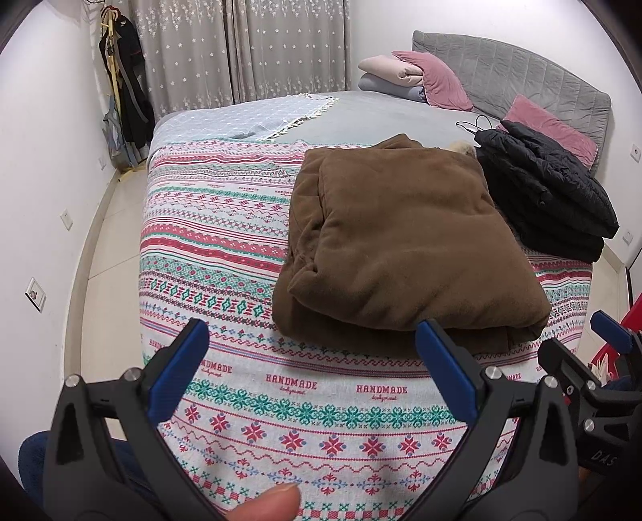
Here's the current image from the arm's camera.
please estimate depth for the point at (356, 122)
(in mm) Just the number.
811
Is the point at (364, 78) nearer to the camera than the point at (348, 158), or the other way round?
point at (348, 158)
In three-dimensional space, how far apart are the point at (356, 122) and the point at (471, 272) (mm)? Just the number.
813
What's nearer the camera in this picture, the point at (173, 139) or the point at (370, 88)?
point at (173, 139)
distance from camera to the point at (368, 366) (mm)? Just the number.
186
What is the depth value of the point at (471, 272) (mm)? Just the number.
169
